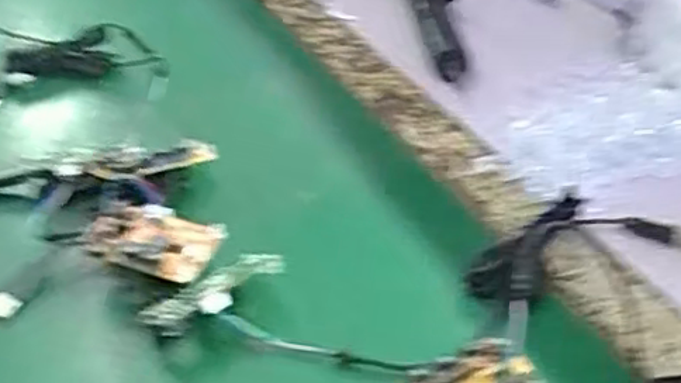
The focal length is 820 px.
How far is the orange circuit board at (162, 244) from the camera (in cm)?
50.9
